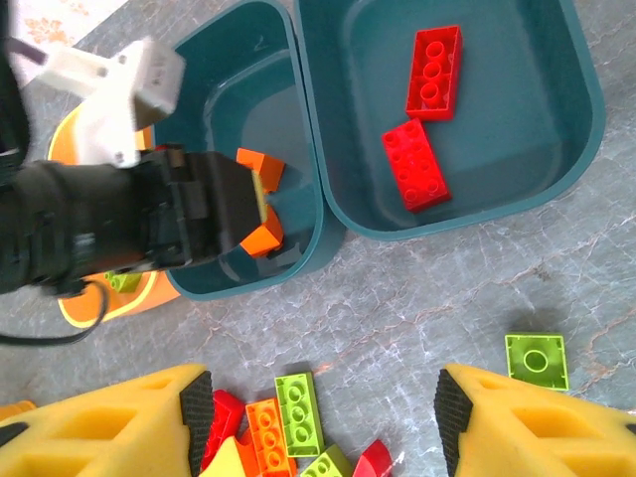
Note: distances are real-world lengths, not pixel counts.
Estimate the distance that separates the spot at (540, 402) and the spot at (338, 84). Roughly is fine. Write numbers in words.
thirty centimetres

Find the difference in distance from the camera, the spot at (215, 307) versus the spot at (120, 85). Roughly is fine. Write numbers in words.
nineteen centimetres

How far from the camera would you say the spot at (338, 84) is? Roughly is fine. Write numbers in words.
thirty-three centimetres

What's the depth to the spot at (50, 265)? Roughly is fine. Write numbers in words.
sixteen centimetres

Which is nearer to us in this shot, the spot at (540, 402) or the spot at (505, 83)?
the spot at (540, 402)

How far away does the spot at (320, 197) sit from the point where this was shot? Roughly is fine. Write numbers in words.
twenty-seven centimetres

Between the spot at (120, 85) and the spot at (505, 83), how far is it? Roughly is fine. Write numbers in words.
twenty-five centimetres

